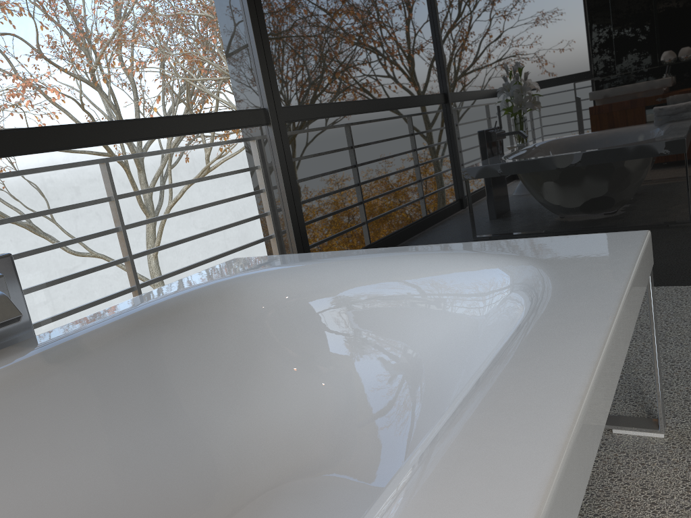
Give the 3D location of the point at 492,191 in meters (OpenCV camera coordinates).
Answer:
(0.69, -0.29, 2.79)

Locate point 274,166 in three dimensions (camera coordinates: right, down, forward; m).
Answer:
(-0.85, -1.04, 7.24)

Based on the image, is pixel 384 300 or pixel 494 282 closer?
pixel 494 282

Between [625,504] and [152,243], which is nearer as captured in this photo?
[625,504]

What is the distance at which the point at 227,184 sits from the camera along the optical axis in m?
4.81

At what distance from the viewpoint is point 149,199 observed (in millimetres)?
17354

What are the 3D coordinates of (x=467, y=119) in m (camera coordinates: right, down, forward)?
(0.56, -0.62, 2.77)

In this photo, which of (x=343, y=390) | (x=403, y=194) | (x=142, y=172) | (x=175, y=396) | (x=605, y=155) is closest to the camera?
(x=175, y=396)

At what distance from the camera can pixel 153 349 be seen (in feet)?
5.08

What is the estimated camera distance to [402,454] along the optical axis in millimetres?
1458

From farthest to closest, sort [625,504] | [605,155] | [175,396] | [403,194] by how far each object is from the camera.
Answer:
1. [403,194]
2. [605,155]
3. [175,396]
4. [625,504]

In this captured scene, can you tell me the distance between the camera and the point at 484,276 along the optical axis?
4.63ft

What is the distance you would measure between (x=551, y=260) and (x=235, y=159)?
13.0 ft

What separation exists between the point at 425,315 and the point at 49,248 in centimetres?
432

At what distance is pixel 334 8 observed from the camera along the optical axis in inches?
117

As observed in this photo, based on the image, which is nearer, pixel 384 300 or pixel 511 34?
pixel 384 300

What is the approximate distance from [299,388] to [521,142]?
1610mm

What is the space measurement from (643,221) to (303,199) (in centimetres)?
171

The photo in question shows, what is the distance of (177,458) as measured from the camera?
1457 mm

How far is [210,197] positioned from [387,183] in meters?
2.10

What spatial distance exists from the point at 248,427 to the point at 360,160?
1.81 metres

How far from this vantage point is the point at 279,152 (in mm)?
3303

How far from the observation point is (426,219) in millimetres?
2999
